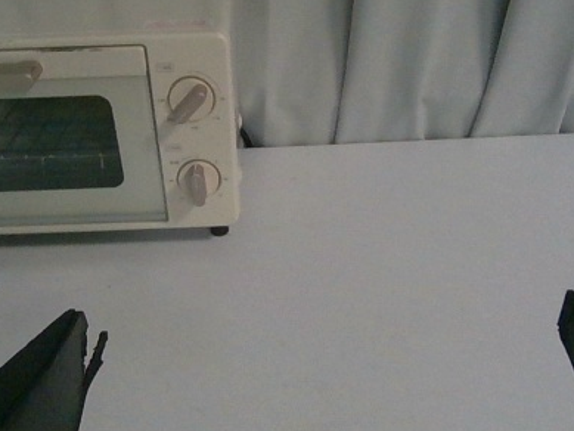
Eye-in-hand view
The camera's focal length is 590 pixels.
depth margin pixel (288,213) over pixel (170,354): 15 centimeters
depth margin pixel (430,164) over pixel (207,157): 20 centimeters
depth margin pixel (527,279) over pixel (73,421): 42 centimeters
range to pixel (344,214): 59 centimeters
d(pixel (73,421), pixel (288,213)): 50 centimeters
line length pixel (170,354) to pixel (430,164): 38 centimeters
